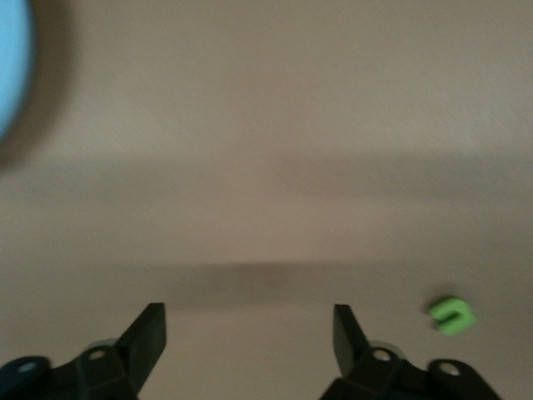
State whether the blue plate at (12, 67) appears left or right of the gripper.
Left

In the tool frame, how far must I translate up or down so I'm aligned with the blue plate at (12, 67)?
Up by 0.139 meters

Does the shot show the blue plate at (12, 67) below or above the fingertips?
Above

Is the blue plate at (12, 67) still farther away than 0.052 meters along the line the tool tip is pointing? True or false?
False

